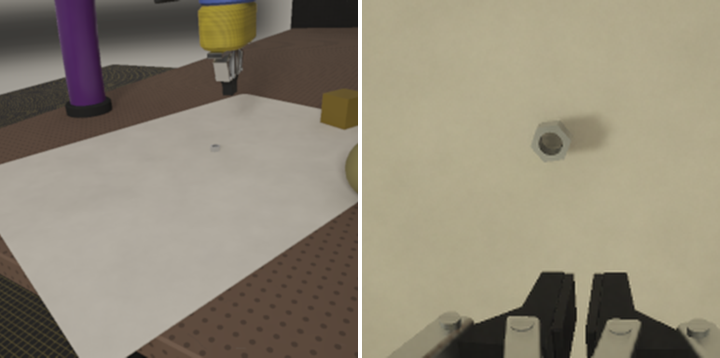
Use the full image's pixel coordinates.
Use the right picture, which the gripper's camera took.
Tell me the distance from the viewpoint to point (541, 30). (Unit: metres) About 0.185 metres.
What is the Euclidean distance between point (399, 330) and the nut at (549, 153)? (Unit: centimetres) Straight line: 11.7 centimetres.
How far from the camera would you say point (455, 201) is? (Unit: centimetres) Somewhere near 21.4 centimetres.
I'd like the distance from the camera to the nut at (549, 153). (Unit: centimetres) About 19.6 centimetres from the camera.
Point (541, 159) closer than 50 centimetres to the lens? Yes
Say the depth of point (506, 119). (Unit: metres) The depth is 0.199 metres.
